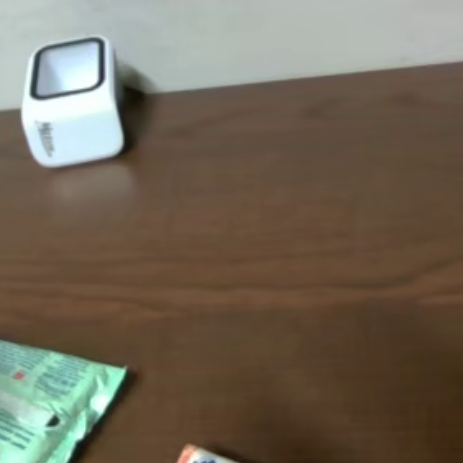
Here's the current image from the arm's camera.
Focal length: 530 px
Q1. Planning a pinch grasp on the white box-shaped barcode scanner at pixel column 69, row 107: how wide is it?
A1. approx. 8.8 cm

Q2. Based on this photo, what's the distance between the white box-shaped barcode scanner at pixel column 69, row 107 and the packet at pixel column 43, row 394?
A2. approx. 27.7 cm

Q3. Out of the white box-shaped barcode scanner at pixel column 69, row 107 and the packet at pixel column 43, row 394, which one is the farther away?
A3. the white box-shaped barcode scanner

